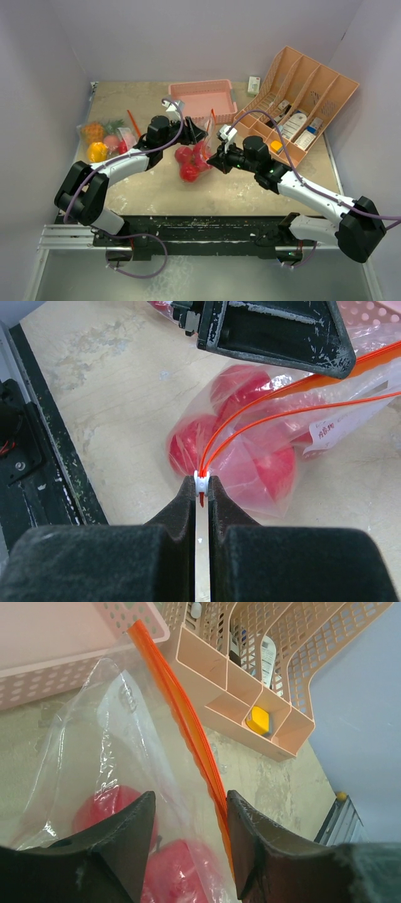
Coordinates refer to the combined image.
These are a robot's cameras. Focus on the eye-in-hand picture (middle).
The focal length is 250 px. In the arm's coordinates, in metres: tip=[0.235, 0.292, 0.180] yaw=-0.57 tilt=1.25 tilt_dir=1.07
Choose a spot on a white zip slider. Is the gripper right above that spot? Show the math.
White zip slider: pixel (202, 483)
Spot straight below the gripper: (233, 513)
Gap right in the picture ≈ 0.004 m
Gap up in the picture ≈ -0.007 m, after correcting for the viewing angle (in raw pixels, the point is above the landing spot)
Picture right, in the arm's axes = (cos(yaw), sin(yaw)) = (cos(-0.57), sin(-0.57)) = (0.842, -0.540)
Picture up, in the arm's axes = (-sin(yaw), cos(yaw)) = (0.540, 0.842)
Move = gap right × picture right + gap up × picture up = 0.004 × (0.842, -0.540) + (-0.007) × (0.540, 0.842) = (0.000, -0.008) m
New position = tip + move = (0.235, 0.292) + (0.000, -0.008) = (0.235, 0.284) m
Distance to move = √(0.000² + (-0.008)²) = 0.008 m
Lined up (within 0.02 m)? 0.008 < 0.02, so yes
